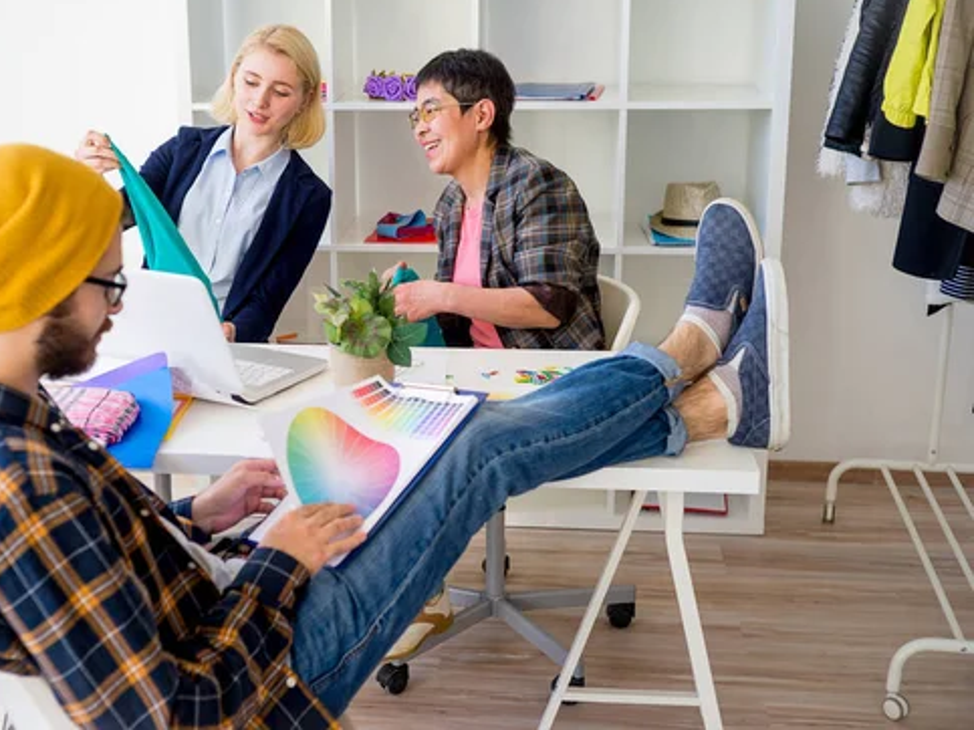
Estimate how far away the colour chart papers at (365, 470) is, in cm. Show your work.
Edges: (264, 419), (480, 404)
Real size ~ 31.2 cm
Size in pixels = sqrt((480 - 264)**2 + (419 - 404)**2) = 217 px
Focal length ~ 1400 px
Distance = focal length * real size / size in pixels = 1400 * 31.2 / 217 = 201.3 cm
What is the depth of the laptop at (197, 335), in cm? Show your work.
Edges: (127, 285), (324, 370)
Real size ~ 35.2 cm
Size in pixels = sqrt((324 - 127)**2 + (370 - 285)**2) = 215 px
Distance = focal length * real size / size in pixels = 1400 * 35.2 / 215 = 229.2 cm
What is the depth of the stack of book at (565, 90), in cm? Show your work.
Edges: (515, 91), (603, 92)
Real size ~ 23.2 cm
Size in pixels = sqrt((603 - 515)**2 + (92 - 91)**2) = 88 px
Distance = focal length * real size / size in pixels = 1400 * 23.2 / 88 = 369.1 cm
